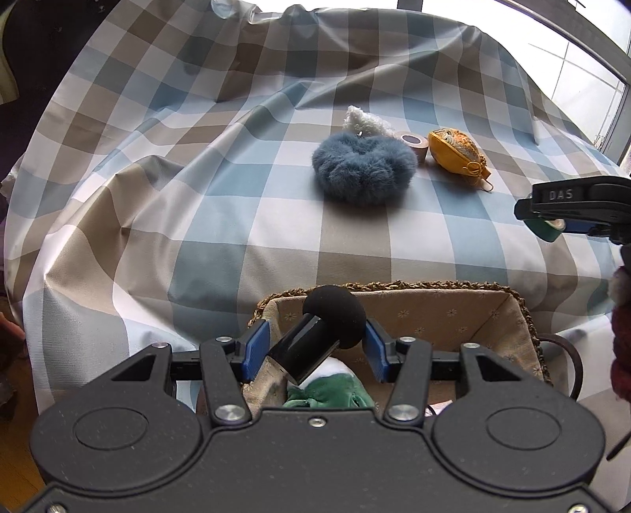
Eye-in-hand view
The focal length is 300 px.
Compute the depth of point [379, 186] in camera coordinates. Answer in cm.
26.1 cm
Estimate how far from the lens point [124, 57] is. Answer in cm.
34.9 cm
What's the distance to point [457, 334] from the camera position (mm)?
251 mm
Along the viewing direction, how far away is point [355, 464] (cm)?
4.4 cm
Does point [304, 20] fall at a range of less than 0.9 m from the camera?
yes
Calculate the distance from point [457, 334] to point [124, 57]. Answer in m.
0.652 m
